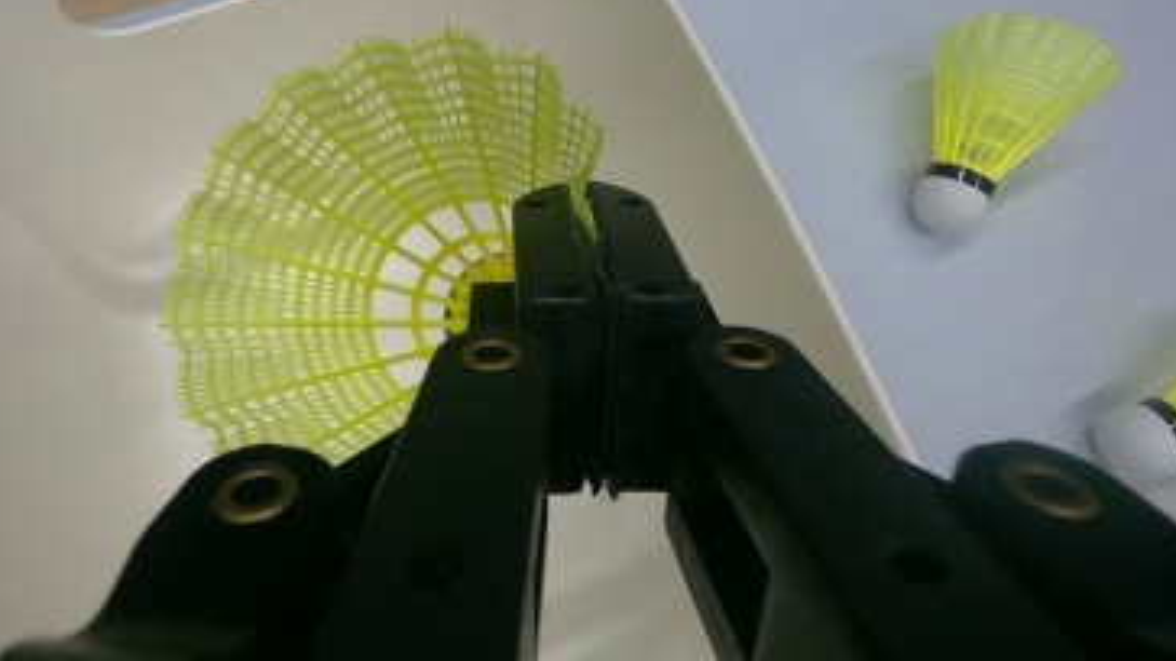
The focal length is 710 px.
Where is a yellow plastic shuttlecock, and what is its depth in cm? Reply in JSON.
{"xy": [1025, 69], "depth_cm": 26.4}
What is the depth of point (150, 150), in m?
0.246
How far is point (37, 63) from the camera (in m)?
0.200
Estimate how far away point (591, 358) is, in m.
0.089
